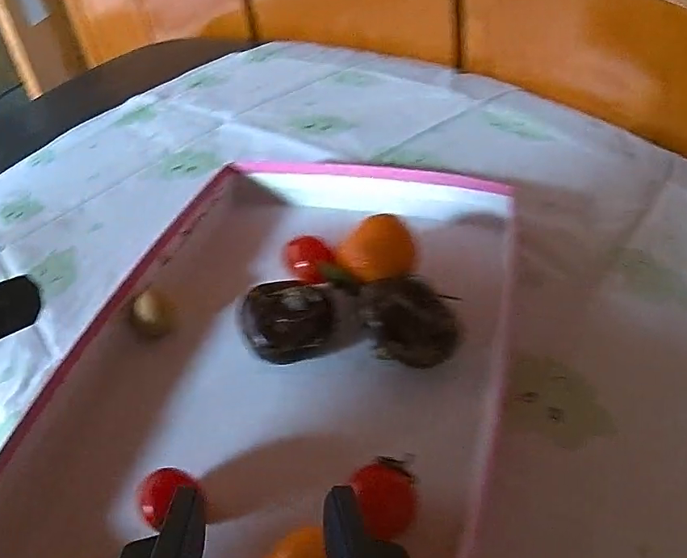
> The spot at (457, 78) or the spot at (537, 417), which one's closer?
The spot at (537, 417)
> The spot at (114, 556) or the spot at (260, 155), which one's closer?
The spot at (114, 556)
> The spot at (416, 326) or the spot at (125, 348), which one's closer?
The spot at (416, 326)
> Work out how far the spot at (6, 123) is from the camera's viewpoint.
Roughly 63.3 cm
